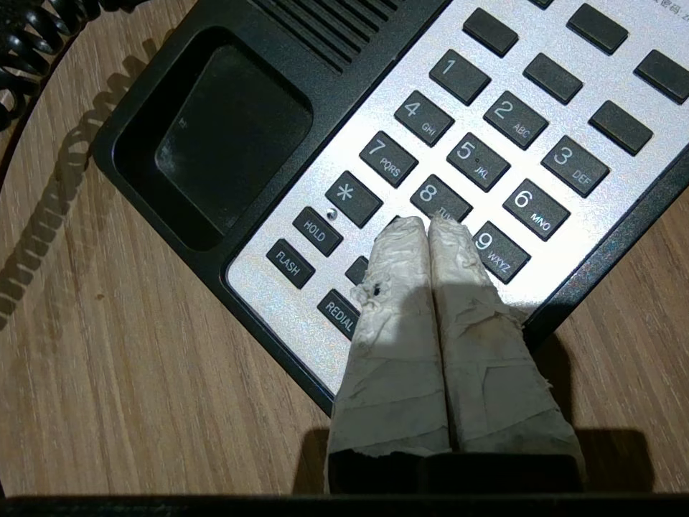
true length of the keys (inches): 0.6
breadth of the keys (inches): 0.4
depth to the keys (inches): 5.1
